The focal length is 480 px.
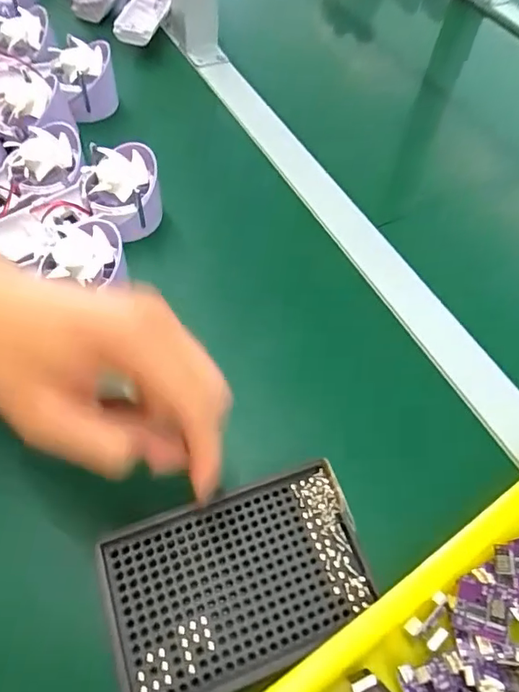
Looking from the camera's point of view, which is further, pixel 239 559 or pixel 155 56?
pixel 155 56

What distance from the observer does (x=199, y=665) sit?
23.9cm

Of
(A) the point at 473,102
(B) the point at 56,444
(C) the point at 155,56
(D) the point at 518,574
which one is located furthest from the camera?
(A) the point at 473,102

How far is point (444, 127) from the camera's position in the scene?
83.0 centimetres

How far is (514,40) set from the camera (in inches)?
27.47

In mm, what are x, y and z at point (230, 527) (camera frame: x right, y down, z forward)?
(-17, 103, 273)

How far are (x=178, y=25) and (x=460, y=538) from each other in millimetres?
614

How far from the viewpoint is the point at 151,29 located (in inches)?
20.06

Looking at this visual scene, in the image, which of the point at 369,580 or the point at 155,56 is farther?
the point at 155,56

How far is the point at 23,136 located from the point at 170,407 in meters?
0.314

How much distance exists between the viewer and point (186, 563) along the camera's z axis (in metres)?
0.261

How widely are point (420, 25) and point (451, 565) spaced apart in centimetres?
110.8

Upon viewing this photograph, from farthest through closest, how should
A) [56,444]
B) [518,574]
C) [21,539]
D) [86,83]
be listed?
[86,83]
[21,539]
[518,574]
[56,444]

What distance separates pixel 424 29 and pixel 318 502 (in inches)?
43.14

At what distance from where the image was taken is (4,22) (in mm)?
463

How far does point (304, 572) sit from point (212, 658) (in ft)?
0.205

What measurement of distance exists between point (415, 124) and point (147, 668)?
36.79 inches

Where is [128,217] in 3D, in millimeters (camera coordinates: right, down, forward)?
(-102, -100, 376)

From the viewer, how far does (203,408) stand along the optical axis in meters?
0.210

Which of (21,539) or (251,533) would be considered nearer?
(251,533)

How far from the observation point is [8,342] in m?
0.203

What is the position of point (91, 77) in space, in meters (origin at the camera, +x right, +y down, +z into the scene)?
(-0.156, -0.250, 0.450)

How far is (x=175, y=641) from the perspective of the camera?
0.243 meters
